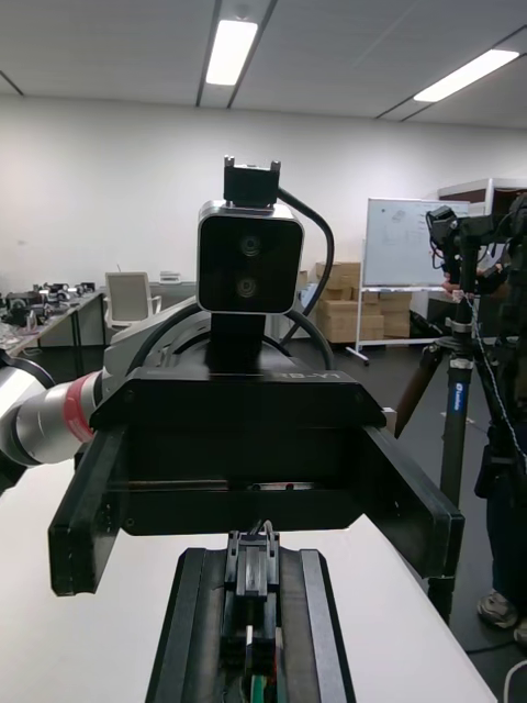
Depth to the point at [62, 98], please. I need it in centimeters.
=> 465.4 cm
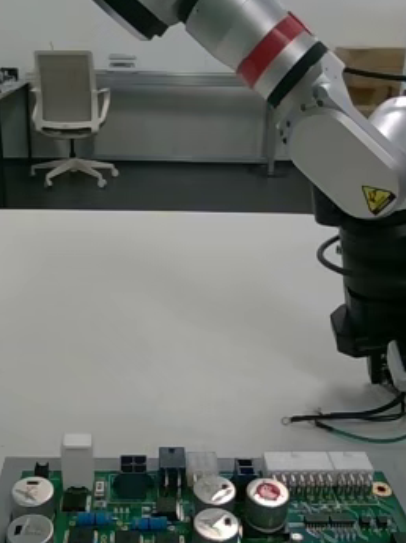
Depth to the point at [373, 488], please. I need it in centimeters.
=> 28.5 cm
